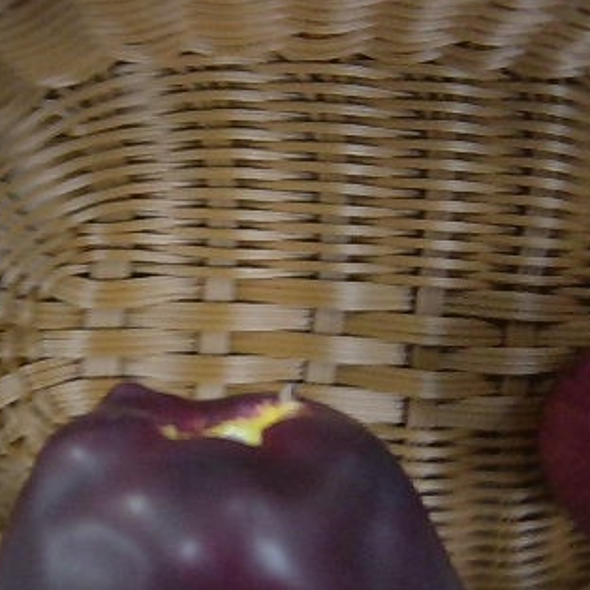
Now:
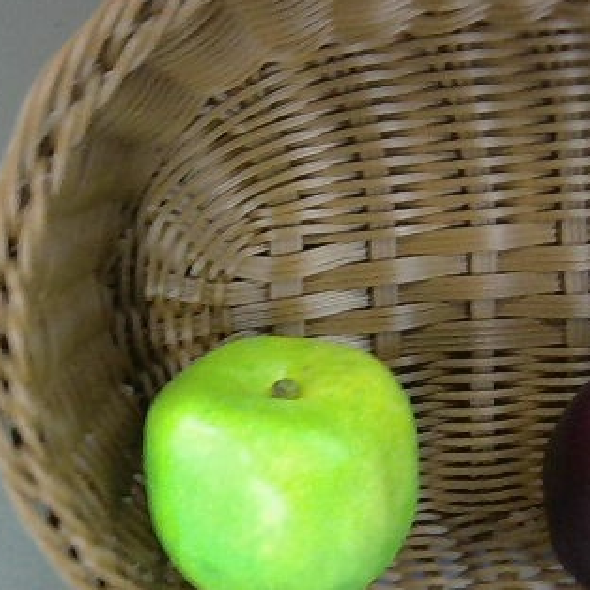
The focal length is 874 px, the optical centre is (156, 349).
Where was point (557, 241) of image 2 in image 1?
[411, 309]
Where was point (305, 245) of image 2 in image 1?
[133, 272]
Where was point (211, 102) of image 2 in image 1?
[52, 95]
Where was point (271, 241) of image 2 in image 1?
[96, 262]
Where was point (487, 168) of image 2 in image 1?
[346, 217]
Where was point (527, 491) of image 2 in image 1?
hidden
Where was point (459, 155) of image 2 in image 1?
[317, 198]
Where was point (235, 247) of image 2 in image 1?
[55, 262]
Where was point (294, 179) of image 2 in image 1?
[132, 196]
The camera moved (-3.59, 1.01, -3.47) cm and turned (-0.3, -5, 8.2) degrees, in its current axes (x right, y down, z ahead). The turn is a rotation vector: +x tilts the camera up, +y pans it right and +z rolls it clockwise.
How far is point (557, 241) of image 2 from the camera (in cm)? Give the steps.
In image 1: (411, 309)
Lens distortion: small
With the camera's turn undone = (411, 309) rotated by (0.3, 5, -8.2) degrees = (487, 261)
Parallax in x = 487 − 557 = -70 px
Pixels from centre = 487 − 156 = 331 px
Depth = (focal length × move right − pixels from centre × move ahead) ÷ parallax = (874 × (-3.59) − 331 × (-3.47)) ÷ (-70) = (-3137.66 − (-1148.57)) ÷ (-70) = -1989.09 ÷ (-70) = 28.4 cm
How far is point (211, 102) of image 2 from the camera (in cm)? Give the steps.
In image 1: (52, 95)
Lens distortion: small
With the camera's turn undone = (52, 95) rotated by (0.3, 5, -8.2) degrees = (93, 104)
Parallax in x = 93 − 211 = -118 px
Pixels from centre = 93 − 156 = -63 px
Depth = (focal length × move right − pixels from centre × move ahead) ÷ parallax = (874 × (-3.59) − (-63) × (-3.47)) ÷ (-118) = (-3137.66 − 218.61) ÷ (-118) = -3356.27 ÷ (-118) = 28.4 cm
